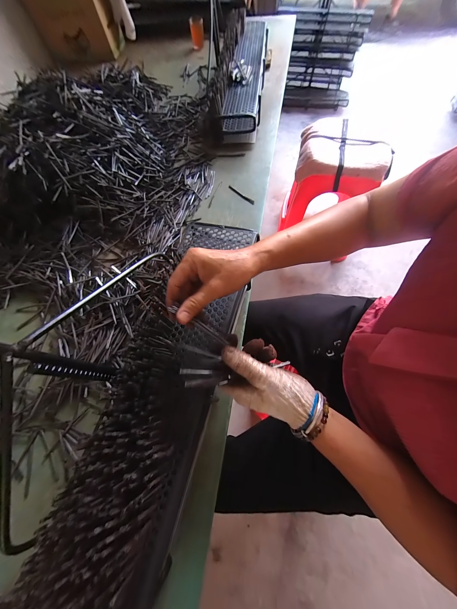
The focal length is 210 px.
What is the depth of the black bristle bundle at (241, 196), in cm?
55.8
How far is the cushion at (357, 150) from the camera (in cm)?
82.2
